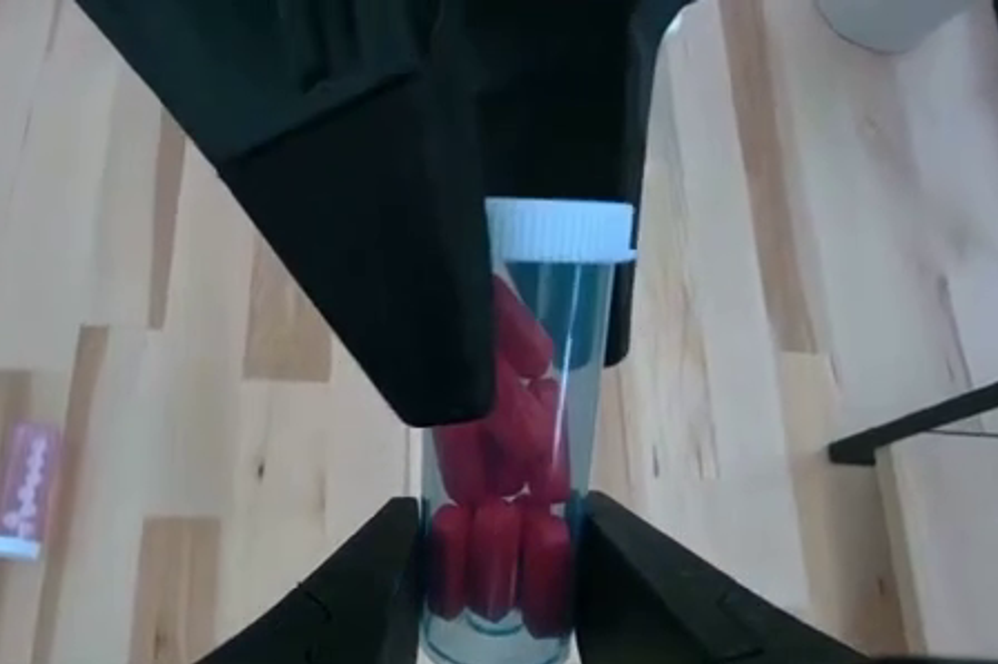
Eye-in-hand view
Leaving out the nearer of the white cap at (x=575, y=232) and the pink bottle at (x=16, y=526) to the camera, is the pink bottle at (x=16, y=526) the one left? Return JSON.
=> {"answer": "yes"}
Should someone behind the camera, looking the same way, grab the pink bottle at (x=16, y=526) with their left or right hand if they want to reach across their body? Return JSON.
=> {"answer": "right"}
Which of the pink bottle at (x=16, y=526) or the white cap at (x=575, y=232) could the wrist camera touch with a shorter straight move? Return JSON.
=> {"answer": "the white cap"}
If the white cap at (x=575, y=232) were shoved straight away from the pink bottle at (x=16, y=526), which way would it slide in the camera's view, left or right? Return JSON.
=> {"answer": "right"}
